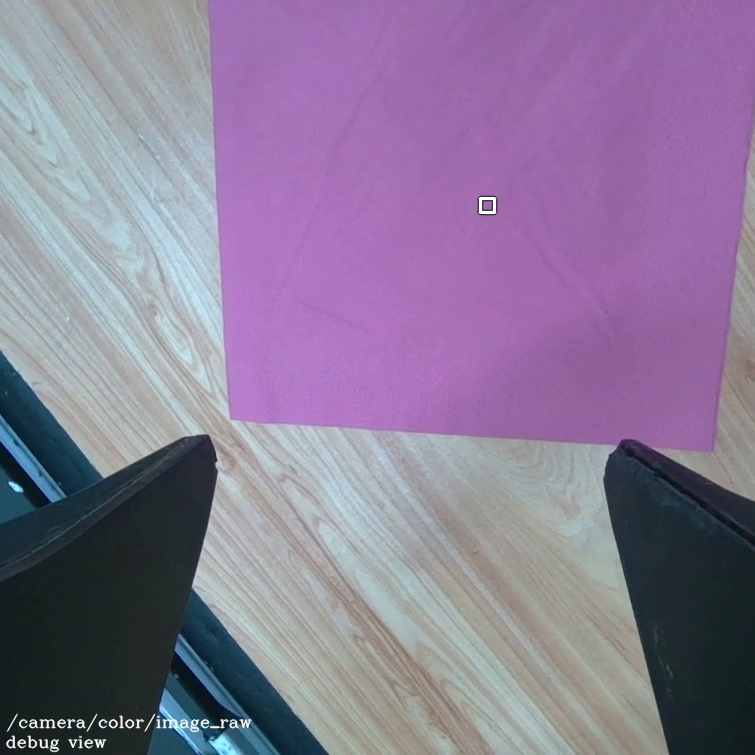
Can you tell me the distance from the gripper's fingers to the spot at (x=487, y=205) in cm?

14.1 centimeters

